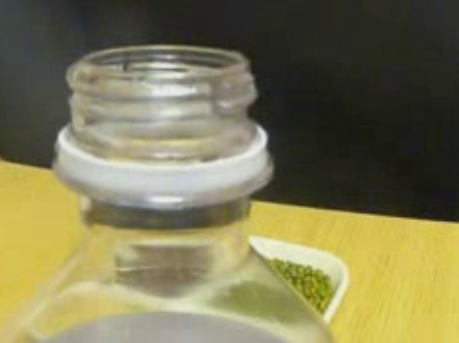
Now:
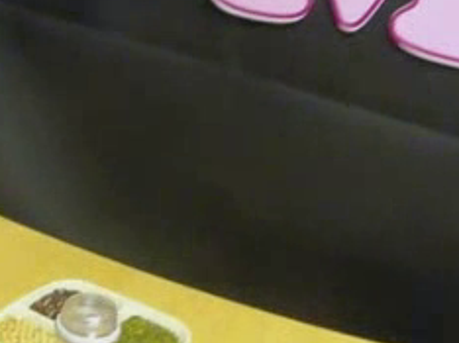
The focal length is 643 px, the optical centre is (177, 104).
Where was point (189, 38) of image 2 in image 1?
out of view
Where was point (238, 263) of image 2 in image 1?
[385, 171]
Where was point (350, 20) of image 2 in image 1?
out of view
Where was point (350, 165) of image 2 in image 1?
out of view
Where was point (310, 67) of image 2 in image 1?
out of view
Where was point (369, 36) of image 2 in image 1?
out of view
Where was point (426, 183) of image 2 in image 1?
out of view
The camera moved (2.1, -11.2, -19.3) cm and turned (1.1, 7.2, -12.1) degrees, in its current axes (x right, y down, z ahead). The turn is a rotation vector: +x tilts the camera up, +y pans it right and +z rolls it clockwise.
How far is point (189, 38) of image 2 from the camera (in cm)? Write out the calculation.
Same point in image 1: out of view, so can't triangulate
Depth ≈ 72.7 cm
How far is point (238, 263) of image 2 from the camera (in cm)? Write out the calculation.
Same point in image 1: (385, 171)
Lens distortion: too large to triangulate
Depth ≈ 74.7 cm
